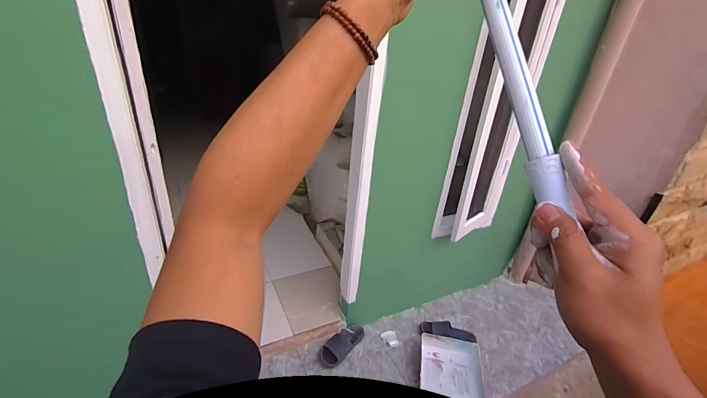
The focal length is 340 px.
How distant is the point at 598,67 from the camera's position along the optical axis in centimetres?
161.4

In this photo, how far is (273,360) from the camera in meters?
1.55

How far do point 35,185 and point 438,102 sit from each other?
179.5 cm

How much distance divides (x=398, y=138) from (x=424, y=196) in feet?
1.04

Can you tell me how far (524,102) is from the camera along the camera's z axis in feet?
0.90

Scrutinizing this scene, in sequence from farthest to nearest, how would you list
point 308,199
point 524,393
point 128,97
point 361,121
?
point 308,199 → point 524,393 → point 361,121 → point 128,97

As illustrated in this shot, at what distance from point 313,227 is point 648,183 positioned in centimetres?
189.2

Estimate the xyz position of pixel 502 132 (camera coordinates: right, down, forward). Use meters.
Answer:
(0.698, -0.312, 1.611)

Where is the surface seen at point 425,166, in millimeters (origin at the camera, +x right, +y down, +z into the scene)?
(341, -156, 1635)

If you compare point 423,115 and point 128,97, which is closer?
point 128,97

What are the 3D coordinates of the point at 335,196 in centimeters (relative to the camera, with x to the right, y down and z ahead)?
(-11.9, -1.3, 224.3)

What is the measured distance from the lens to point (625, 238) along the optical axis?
22.6 cm

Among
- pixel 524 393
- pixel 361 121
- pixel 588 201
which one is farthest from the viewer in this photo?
pixel 524 393

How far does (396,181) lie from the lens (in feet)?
5.65

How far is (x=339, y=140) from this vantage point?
2057 millimetres

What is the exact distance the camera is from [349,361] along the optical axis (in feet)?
5.21

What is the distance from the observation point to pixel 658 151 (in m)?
1.65

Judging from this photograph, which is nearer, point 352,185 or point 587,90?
point 352,185

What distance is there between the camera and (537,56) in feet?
4.76

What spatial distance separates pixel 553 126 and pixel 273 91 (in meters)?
1.91

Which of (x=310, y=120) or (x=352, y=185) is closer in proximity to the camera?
(x=310, y=120)

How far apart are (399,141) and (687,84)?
4.281 ft

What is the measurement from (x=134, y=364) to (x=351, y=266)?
53.38 inches
